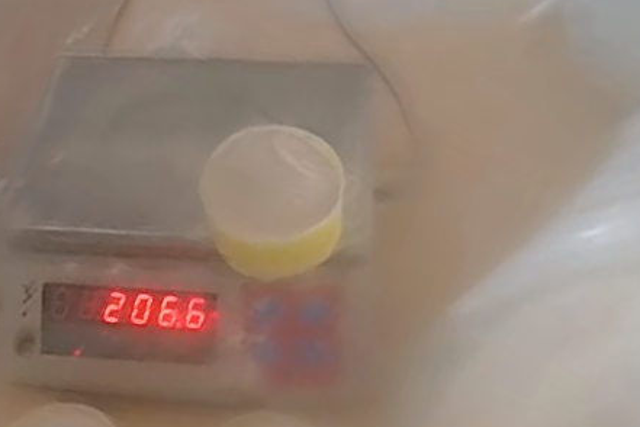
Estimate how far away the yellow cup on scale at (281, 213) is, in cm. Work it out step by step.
Endpoints: (272, 124), (272, 281)
True size: about 10.4 cm
Apparent size = 281 - 124 = 157 px
Focal length: about 810 px
Depth = focal length * true size / apparent size = 810 * 10.4 / 157 = 53.7 cm
